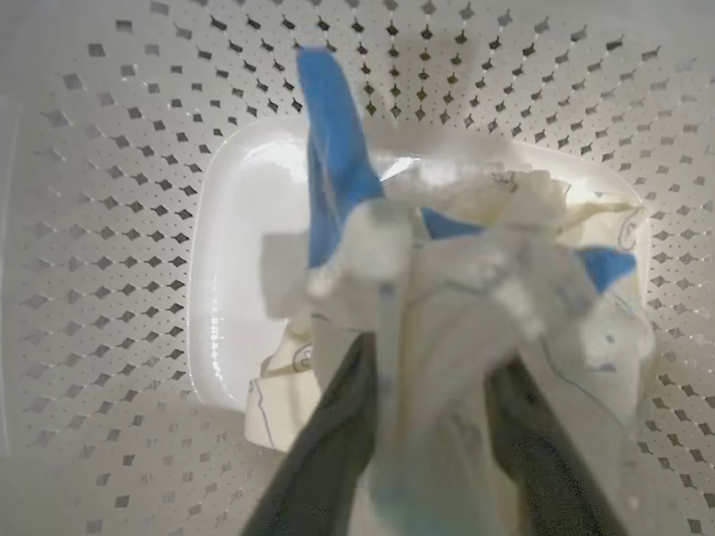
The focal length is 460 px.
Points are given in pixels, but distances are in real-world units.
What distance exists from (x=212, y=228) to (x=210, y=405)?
0.099 metres

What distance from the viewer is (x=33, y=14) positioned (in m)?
0.158

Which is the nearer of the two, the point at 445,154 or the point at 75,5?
the point at 75,5

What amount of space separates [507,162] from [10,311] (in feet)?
0.748

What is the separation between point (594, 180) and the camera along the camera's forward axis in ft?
0.657

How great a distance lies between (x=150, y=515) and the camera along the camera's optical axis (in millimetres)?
207

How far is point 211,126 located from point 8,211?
9.2 centimetres

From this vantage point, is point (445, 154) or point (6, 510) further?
point (445, 154)

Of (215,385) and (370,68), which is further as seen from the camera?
(215,385)

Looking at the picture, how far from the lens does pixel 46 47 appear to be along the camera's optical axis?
0.172m

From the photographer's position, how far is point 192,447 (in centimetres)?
24.4

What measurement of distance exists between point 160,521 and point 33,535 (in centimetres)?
4.5

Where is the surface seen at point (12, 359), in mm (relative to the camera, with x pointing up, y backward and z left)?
(-38, -206, 141)

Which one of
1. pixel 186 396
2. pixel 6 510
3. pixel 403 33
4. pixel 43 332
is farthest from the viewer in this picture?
pixel 186 396

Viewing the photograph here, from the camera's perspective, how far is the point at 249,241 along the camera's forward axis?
26.4cm

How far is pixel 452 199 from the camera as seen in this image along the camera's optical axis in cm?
22.9

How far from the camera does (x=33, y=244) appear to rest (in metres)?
0.210

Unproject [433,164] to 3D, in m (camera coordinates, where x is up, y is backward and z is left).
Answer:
(0.054, -0.235, -0.040)

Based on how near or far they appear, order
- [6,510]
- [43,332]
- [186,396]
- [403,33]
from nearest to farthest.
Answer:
1. [403,33]
2. [6,510]
3. [43,332]
4. [186,396]

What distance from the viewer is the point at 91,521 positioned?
0.638ft

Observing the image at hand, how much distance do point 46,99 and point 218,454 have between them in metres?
0.176

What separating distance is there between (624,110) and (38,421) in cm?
26.6

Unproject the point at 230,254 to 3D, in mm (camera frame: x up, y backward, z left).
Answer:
(7, -266, 69)
